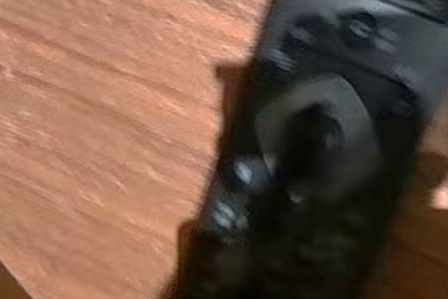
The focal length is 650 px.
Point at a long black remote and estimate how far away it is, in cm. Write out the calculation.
Location: (373, 9)
Edge pixels: (232, 119), (407, 181)
Size in the image = √((407 − 232)² + (181 − 119)²) = 186 px
True size ≈ 4.5 cm
Distance = focal length × true size / size in the image = 650 × 4.5 / 186 = 15.7 cm
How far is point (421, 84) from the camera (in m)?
0.152
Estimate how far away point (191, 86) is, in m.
0.185
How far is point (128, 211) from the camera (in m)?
0.193
